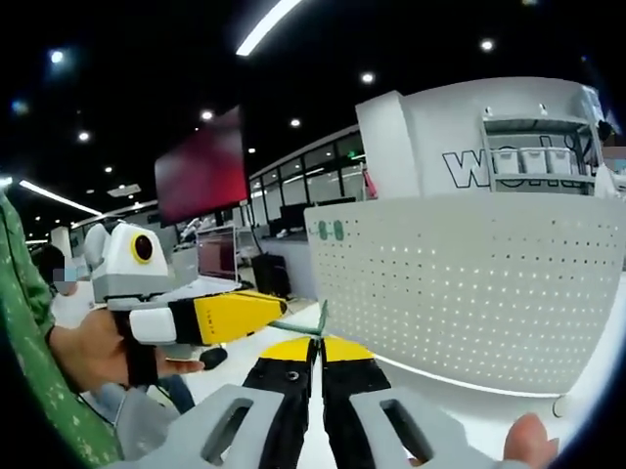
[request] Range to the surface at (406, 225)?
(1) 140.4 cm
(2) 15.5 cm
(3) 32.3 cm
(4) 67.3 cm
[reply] 3
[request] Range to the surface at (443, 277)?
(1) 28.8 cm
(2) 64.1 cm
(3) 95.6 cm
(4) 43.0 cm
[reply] 1
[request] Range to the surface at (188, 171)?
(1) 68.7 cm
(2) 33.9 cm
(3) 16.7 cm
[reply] 1
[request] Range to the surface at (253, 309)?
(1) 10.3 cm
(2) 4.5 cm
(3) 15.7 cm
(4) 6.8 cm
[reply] 1
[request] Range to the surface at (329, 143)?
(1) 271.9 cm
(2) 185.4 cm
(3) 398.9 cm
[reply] 3
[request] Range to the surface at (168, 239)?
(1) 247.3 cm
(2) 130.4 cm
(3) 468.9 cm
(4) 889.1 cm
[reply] 3
